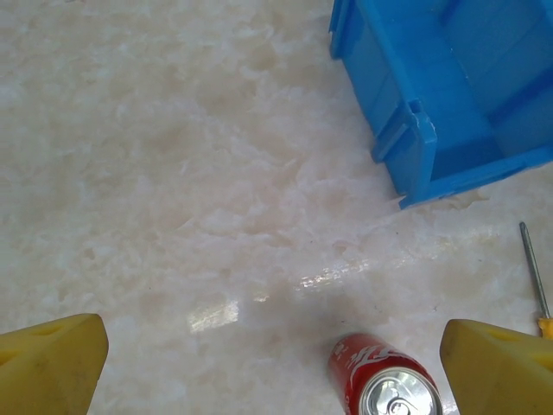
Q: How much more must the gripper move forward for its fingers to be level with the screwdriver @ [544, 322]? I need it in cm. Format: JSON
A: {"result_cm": 18.1}
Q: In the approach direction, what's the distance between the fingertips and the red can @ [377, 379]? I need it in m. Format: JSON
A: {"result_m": 0.083}
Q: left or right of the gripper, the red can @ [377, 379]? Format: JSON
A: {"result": "right"}
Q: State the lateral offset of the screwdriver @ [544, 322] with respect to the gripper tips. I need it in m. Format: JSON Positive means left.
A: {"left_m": -0.266}
